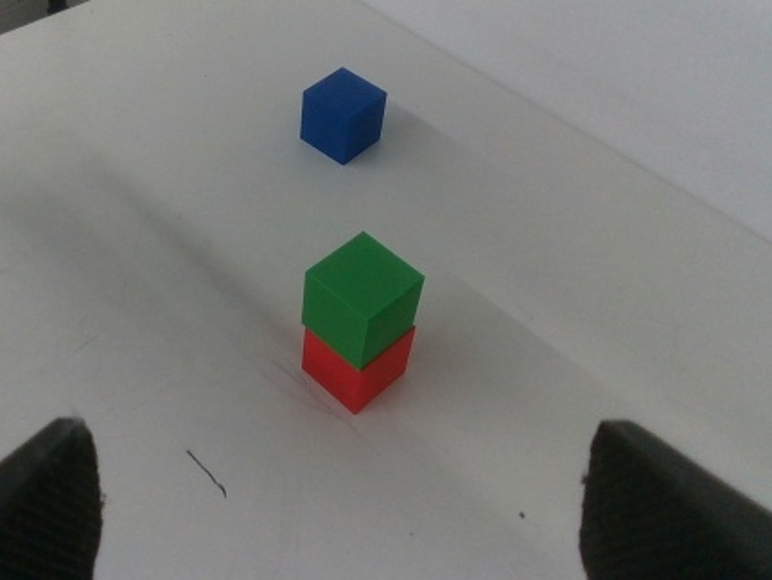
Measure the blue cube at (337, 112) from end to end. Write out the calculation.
True size ≈ 7.8 cm
Edge pixels: (304, 90), (379, 139)
Size in pixels = √((379 - 304)² + (139 - 90)²) = 90 px
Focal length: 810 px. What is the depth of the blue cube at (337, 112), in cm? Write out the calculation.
Depth = focal length × true size / size in pixels = 810 × 7.8 / 90 = 70.2 cm
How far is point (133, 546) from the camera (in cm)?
46.9
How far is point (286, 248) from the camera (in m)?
0.62
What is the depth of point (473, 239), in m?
0.63
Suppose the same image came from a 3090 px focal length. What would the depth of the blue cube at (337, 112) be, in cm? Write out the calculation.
Depth = focal length × true size / size in pixels = 3090 × 7.8 / 90 = 267.8 cm
